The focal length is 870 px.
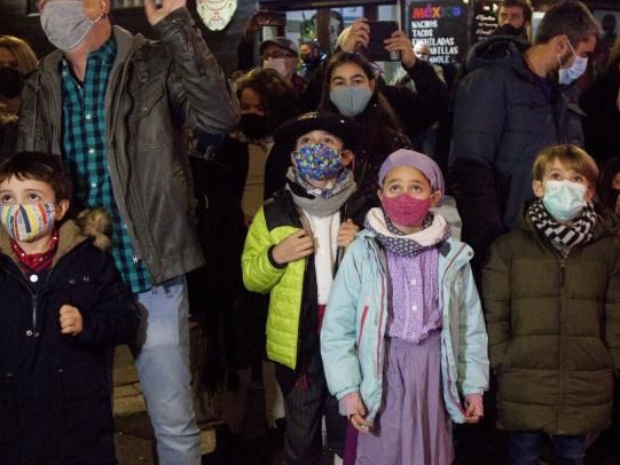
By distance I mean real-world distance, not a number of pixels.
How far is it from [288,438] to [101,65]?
1747 mm

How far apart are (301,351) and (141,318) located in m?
0.70

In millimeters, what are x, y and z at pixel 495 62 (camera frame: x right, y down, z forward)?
(947, -870, 4355)

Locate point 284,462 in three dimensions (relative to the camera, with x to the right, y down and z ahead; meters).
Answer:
(-0.11, 1.01, 3.87)

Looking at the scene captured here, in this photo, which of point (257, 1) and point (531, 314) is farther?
point (257, 1)

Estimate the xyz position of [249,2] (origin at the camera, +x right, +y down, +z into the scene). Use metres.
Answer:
(-0.84, -3.21, 12.24)

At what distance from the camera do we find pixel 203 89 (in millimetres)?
3320

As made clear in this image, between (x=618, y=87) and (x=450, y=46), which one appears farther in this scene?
(x=450, y=46)

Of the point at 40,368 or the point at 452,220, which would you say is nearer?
the point at 40,368

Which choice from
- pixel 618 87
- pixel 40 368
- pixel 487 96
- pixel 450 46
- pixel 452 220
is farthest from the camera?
pixel 450 46

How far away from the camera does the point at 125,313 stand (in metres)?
3.30

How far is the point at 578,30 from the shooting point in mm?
4293

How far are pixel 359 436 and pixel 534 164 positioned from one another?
1435 millimetres

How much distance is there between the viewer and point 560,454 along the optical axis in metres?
3.75

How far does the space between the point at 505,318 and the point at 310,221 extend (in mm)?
957

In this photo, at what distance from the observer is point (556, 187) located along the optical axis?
361cm

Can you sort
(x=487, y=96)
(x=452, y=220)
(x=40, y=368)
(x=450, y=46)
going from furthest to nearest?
(x=450, y=46) > (x=452, y=220) > (x=487, y=96) > (x=40, y=368)

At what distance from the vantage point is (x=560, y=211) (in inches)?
143

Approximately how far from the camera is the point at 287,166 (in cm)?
402

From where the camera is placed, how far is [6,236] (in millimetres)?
3245

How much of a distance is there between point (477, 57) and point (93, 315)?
251 cm

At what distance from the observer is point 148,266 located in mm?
3405

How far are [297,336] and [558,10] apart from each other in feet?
7.04
